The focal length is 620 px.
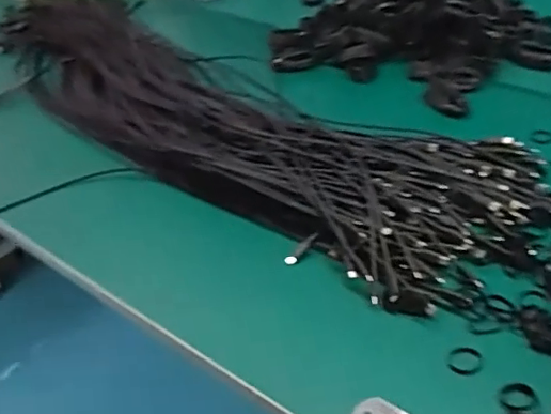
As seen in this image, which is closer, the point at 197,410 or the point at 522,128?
the point at 522,128

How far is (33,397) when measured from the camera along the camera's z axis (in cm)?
177.9

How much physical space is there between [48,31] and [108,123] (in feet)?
1.249

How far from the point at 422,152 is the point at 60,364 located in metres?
1.397

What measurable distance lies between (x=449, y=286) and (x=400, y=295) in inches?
1.89

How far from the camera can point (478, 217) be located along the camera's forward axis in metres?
0.630

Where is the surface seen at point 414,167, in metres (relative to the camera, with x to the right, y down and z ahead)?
(0.157, -0.044, 0.691)

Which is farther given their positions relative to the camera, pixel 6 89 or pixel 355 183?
pixel 6 89

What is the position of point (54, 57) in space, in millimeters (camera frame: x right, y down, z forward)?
(-377, -257, 1099)

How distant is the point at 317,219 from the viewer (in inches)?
25.13

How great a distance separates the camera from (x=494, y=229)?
624mm

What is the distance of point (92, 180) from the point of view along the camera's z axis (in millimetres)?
804

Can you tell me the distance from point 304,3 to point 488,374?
958 mm

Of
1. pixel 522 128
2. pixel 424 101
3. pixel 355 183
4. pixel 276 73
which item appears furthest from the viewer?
pixel 276 73

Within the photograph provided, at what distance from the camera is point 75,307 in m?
1.748

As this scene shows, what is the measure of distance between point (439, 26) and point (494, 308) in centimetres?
56.8

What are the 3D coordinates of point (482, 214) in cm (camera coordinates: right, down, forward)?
(21.4, 0.8, 63.3)

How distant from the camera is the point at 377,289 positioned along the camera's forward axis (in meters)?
0.575

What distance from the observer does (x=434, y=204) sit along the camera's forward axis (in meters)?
0.637

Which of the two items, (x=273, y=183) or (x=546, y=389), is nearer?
(x=546, y=389)

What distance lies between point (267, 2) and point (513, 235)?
85.0cm

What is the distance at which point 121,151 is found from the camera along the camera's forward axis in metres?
0.822

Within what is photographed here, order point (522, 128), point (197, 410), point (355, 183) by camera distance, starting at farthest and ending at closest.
1. point (197, 410)
2. point (522, 128)
3. point (355, 183)
